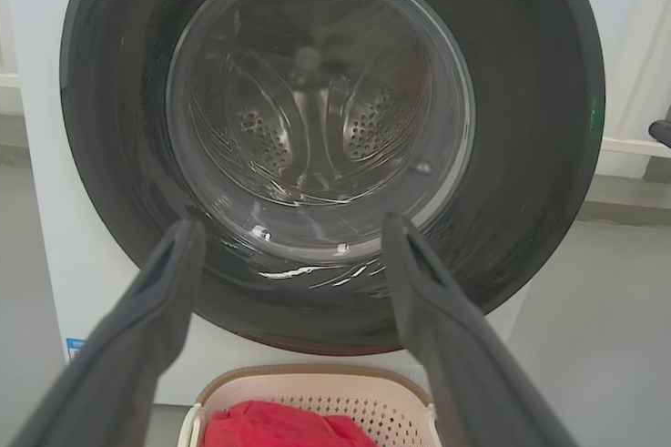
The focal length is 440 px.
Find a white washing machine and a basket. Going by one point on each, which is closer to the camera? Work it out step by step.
White washing machine: at (320, 7), depth ≈ 44.5 cm
Basket: at (365, 394), depth ≈ 58.9 cm
Compare the depths: 44.5 < 58.9
Closer: white washing machine
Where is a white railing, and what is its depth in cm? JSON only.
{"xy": [5, 77], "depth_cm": 126.6}
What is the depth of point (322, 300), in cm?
51.3
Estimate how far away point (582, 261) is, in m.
1.16
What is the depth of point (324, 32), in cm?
45.9
